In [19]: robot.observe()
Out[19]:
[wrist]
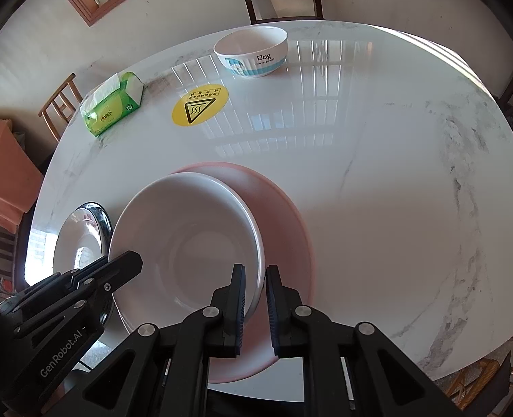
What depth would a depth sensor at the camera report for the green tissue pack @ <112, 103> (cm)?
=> 29.8 centimetres
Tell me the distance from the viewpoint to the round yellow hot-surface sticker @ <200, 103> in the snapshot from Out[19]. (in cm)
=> 29.6 centimetres
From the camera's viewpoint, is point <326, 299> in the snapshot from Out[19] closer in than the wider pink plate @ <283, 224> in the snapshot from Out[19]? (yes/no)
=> no
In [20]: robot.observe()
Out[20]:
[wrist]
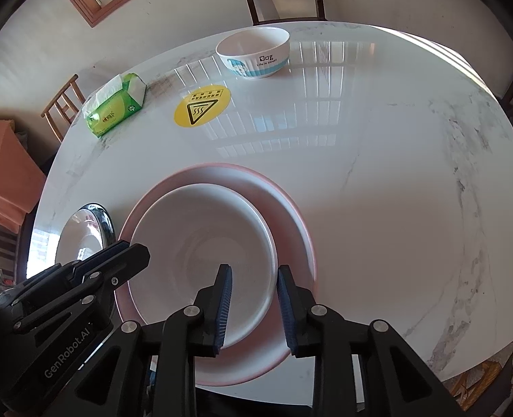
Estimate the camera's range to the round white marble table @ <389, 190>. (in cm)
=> 18.9 centimetres
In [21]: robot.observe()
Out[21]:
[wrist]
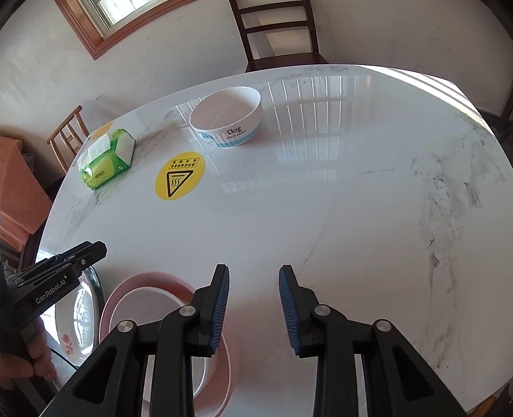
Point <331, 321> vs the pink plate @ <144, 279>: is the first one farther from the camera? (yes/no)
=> no
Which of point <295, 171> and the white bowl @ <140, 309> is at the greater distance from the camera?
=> point <295, 171>
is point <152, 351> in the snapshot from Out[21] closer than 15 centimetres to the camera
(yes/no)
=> yes
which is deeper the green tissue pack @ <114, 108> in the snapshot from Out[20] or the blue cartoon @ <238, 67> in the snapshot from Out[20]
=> the green tissue pack
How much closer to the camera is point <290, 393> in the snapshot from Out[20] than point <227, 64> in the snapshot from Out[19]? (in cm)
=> 11.5 centimetres
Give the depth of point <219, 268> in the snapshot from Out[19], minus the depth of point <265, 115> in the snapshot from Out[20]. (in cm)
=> -10.5 centimetres
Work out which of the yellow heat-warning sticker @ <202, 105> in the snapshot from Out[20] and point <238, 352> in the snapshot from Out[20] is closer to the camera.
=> point <238, 352> in the snapshot from Out[20]
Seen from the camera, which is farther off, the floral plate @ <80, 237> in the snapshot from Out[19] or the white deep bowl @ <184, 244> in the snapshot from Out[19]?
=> the floral plate
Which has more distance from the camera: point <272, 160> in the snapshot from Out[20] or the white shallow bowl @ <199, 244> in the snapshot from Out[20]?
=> point <272, 160> in the snapshot from Out[20]
